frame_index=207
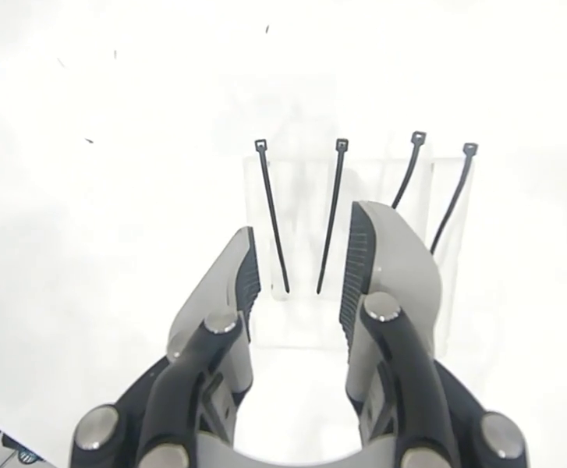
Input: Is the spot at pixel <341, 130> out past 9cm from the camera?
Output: yes
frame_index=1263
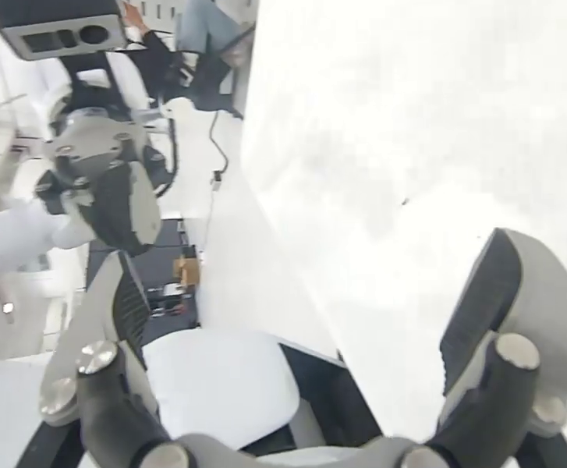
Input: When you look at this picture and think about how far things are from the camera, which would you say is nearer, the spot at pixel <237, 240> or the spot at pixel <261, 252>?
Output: spot at pixel <261, 252>
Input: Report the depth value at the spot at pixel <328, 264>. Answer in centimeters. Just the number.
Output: 42.1
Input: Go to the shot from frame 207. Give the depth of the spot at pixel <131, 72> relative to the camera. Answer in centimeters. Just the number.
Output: 18.0
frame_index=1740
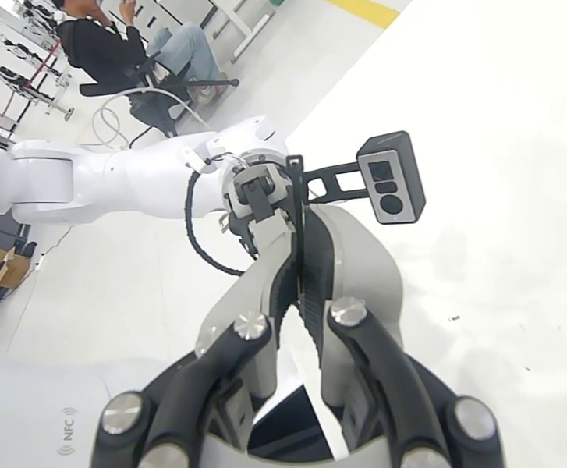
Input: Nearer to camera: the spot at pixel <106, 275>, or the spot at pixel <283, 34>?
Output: spot at pixel <283, 34>
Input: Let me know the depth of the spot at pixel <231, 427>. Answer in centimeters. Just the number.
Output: 7.9
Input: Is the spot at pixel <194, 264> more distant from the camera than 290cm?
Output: no
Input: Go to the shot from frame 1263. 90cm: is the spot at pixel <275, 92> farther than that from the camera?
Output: no
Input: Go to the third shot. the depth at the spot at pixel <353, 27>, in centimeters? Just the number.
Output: 181.5
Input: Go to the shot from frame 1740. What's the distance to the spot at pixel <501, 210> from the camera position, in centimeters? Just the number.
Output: 38.3
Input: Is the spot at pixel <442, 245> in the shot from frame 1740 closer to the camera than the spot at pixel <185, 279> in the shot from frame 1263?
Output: yes
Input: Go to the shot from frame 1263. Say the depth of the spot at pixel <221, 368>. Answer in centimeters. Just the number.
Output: 47.0
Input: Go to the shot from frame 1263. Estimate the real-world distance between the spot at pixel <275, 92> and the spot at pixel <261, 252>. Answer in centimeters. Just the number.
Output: 213.1
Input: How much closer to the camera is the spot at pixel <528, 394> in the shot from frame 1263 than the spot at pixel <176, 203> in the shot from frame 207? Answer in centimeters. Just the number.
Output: 13.4
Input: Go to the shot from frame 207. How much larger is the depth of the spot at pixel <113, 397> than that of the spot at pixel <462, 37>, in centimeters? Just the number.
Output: 9.3
